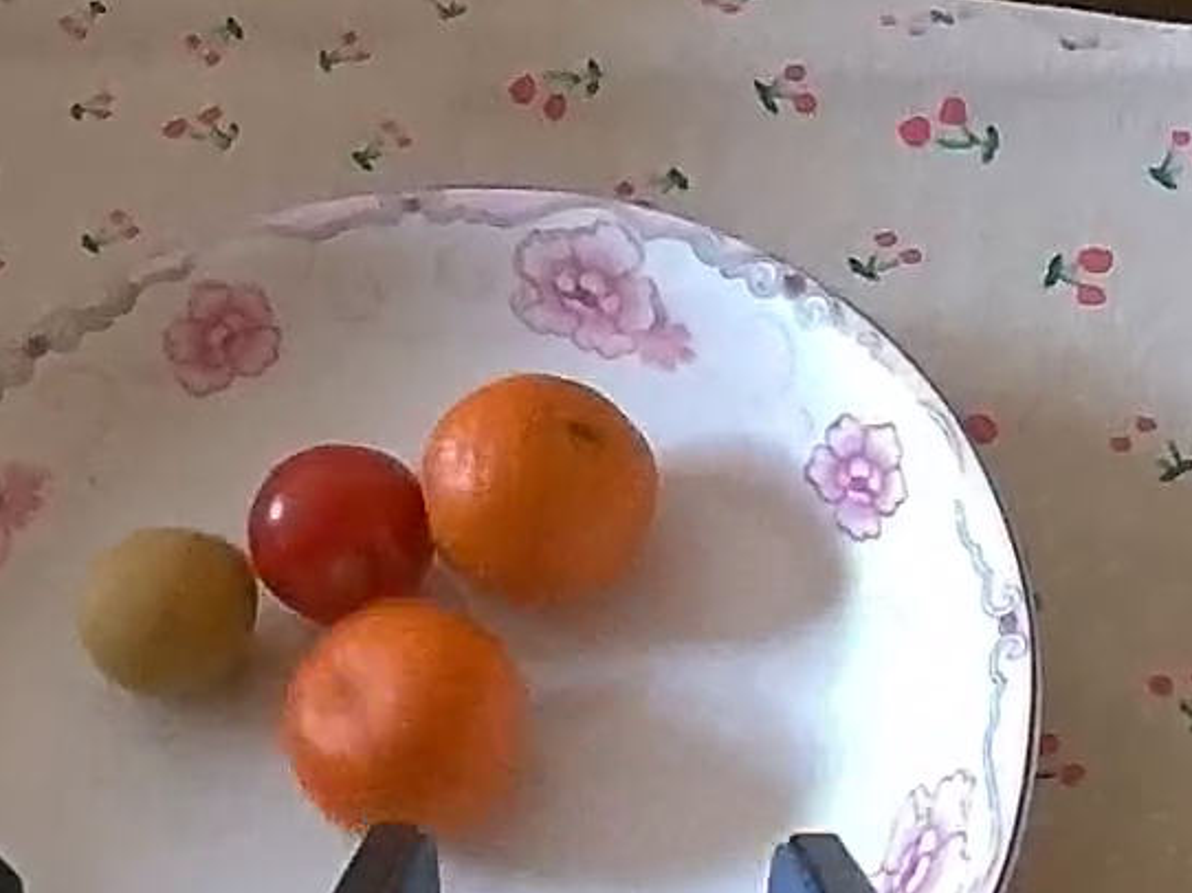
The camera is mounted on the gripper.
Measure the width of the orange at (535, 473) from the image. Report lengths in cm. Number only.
3.5
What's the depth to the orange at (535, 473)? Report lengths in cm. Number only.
23.0
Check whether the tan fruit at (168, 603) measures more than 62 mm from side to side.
nope
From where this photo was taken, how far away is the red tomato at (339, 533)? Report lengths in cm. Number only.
23.7
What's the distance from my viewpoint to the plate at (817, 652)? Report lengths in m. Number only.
0.233
